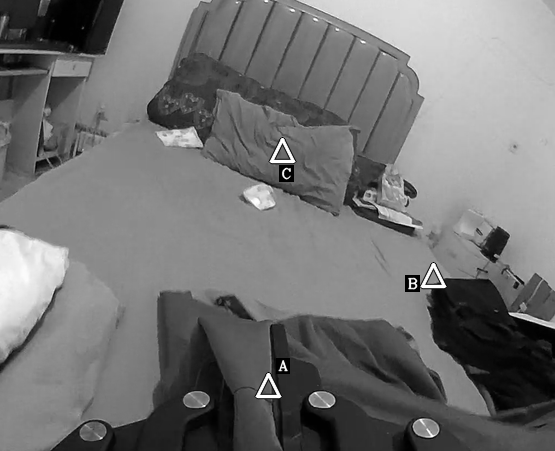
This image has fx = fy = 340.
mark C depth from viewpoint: 1.27 m
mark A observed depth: 0.08 m
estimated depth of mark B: 1.16 m
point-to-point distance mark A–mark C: 1.24 m
